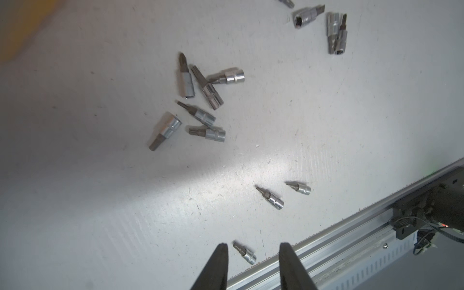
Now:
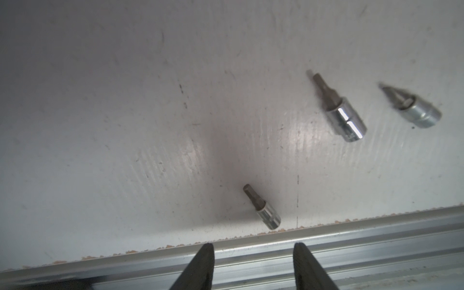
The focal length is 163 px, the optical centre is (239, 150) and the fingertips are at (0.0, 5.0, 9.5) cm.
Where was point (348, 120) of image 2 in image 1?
[275, 201]
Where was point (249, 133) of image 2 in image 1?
[232, 216]
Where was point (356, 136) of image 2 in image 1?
[280, 206]
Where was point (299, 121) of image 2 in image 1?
[254, 205]
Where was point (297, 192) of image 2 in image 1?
[262, 239]
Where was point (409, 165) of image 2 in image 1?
[310, 209]
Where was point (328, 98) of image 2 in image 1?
[264, 194]
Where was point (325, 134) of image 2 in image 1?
[267, 207]
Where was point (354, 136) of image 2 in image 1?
[280, 207]
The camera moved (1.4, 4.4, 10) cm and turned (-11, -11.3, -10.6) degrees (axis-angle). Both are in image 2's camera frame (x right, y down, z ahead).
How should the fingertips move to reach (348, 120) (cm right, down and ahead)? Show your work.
In image 1: (275, 201)
Lens distortion: small, but non-square pixels can throw off triangulation
Depth ≈ 8.3 cm
Right of the camera = (x − centre x) × depth ÷ focal length = (348 − 239) × 8.3 ÷ 163 = 5.6 cm
Down from the camera = (y − centre y) × depth ÷ focal length = (120 − 150) × 8.3 ÷ 163 = -1.5 cm
From the fingertips = (right, down, depth) − fingertips = (5.6, -1.5, 8.3) − (0.0, 5.0, 9.5) = (5.6, -6.5, -1.2) cm
Between the fingers? no
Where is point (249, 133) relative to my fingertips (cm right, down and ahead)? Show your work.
In image 1: (232, 216)
Lens distortion: small, but non-square pixels can throw off triangulation
Depth ≈ 9.0 cm
Right of the camera = (x − centre x) × depth ÷ focal length = (249 − 239) × 9.0 ÷ 163 = 0.6 cm
Down from the camera = (y − centre y) × depth ÷ focal length = (133 − 150) × 9.0 ÷ 163 = -0.9 cm
From the fingertips = (right, down, depth) − fingertips = (0.6, -0.9, 9.0) − (0.0, 5.0, 9.5) = (0.6, -5.9, -0.5) cm
Between the fingers? no
